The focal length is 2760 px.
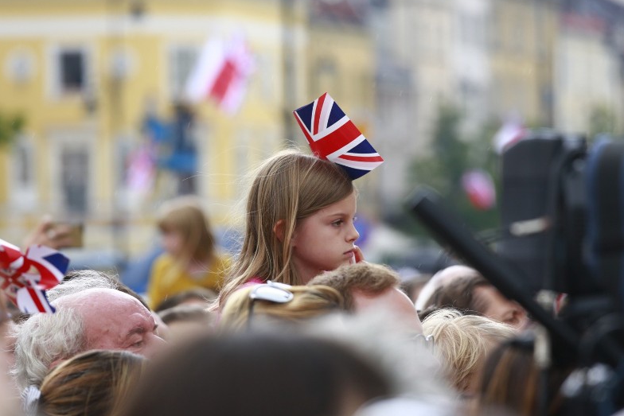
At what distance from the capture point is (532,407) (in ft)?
16.6

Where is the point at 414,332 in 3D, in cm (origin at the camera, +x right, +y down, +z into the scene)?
(24, 29, 649)

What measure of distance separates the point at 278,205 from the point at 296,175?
10 cm

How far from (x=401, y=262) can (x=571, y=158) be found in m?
66.4

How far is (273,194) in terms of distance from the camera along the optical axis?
7.86 metres

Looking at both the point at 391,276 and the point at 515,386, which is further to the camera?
the point at 391,276

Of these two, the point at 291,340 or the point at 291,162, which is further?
the point at 291,162

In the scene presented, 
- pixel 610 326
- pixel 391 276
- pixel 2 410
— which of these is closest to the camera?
pixel 2 410

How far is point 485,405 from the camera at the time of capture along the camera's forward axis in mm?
5102

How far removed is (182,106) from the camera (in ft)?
186

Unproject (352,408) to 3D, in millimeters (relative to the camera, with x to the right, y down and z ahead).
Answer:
(48, 239, 3290)

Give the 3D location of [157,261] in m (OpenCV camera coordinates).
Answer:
(-0.93, 0.32, 16.74)

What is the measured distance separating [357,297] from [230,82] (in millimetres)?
49040

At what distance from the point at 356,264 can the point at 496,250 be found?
1.38 meters

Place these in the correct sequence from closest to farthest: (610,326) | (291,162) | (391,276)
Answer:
(610,326), (391,276), (291,162)

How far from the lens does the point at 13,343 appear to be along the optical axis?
774cm

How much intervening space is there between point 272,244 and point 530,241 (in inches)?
110

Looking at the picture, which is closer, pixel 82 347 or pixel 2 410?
pixel 2 410

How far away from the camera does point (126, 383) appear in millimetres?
6067

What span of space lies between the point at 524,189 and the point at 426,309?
13.2ft

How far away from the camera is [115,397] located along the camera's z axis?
6.04m

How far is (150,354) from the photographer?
712cm

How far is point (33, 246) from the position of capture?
7.35 metres
